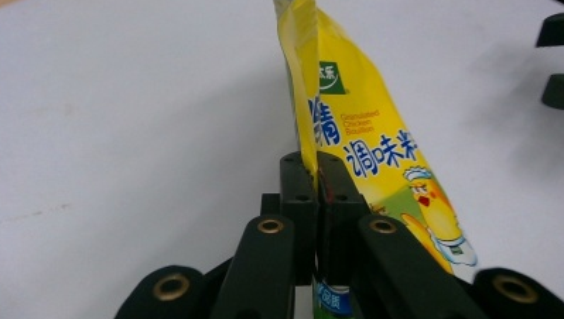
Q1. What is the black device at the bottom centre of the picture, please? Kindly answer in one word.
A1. Gripper

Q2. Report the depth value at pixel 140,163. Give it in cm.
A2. 19.2 cm

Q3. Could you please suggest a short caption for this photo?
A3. Robot gripper holding a yellow seasoning packet

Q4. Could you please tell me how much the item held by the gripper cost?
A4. I'm sorry, but the photo doesn't show what it cost.

